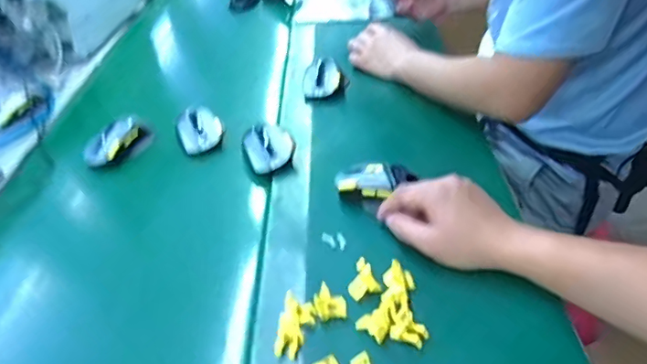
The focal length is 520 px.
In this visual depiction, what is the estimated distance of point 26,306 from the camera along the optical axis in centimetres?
67.9

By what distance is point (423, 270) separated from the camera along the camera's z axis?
1.784 ft

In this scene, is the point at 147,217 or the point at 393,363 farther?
the point at 147,217

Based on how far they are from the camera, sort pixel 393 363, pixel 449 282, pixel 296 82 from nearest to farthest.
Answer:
1. pixel 393 363
2. pixel 449 282
3. pixel 296 82

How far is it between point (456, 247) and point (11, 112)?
75.5 centimetres

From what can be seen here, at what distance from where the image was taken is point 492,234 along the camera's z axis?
20.47 inches

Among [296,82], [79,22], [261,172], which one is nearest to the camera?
[261,172]

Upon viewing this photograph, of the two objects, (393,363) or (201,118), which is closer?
(393,363)

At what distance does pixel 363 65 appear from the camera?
0.897m

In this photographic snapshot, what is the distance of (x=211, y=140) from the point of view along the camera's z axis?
760 mm

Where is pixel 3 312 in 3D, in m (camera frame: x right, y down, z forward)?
(-0.406, 0.165, 0.661)

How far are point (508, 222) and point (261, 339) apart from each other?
0.269 meters

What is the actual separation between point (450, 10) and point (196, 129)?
57.9cm

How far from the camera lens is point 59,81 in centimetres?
98.8

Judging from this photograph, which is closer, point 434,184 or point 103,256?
point 434,184

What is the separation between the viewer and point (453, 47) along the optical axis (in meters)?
1.077

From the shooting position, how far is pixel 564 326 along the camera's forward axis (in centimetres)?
47.3

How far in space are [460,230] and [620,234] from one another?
1.198 m

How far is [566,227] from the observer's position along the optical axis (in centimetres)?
83.7

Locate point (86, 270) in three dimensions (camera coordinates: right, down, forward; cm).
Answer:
(-33.4, 12.4, 73.5)

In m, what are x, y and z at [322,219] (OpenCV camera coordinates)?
(-0.002, 0.045, 0.624)

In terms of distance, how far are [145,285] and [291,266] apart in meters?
0.287

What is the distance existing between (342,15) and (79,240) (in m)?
0.761
